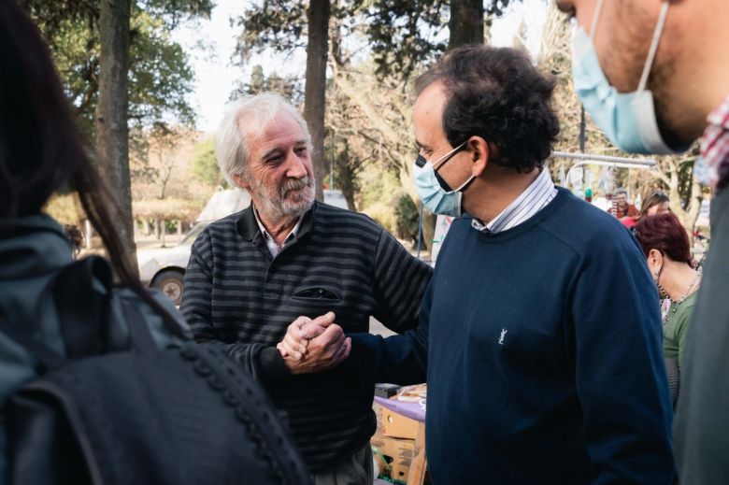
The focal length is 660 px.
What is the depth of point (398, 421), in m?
4.488
